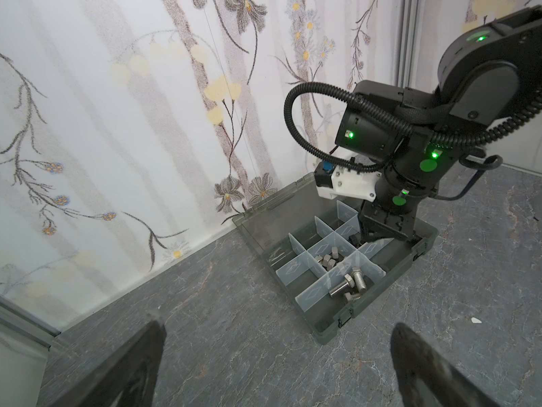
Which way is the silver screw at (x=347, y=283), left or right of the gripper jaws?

right

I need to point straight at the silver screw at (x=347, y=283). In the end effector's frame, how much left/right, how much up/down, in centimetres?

13.4cm right and 22.6cm down

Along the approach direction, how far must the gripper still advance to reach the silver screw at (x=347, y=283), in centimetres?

roughly 24.5cm

